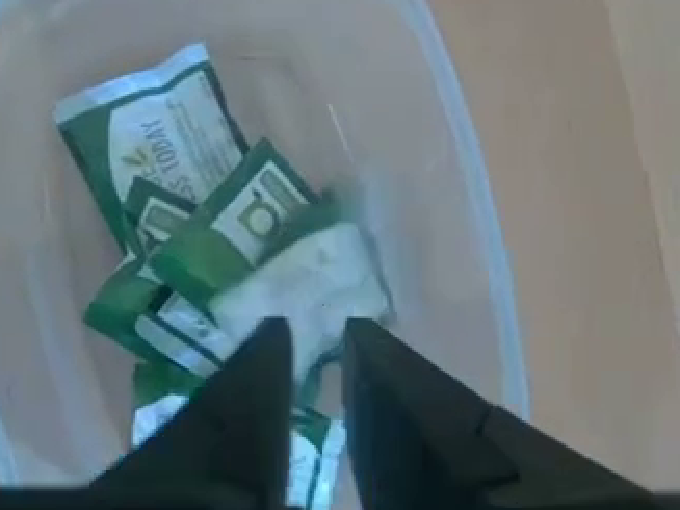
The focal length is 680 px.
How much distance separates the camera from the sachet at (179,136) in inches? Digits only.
5.8
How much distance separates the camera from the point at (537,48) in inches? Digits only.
7.0
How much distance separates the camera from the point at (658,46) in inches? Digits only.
7.4
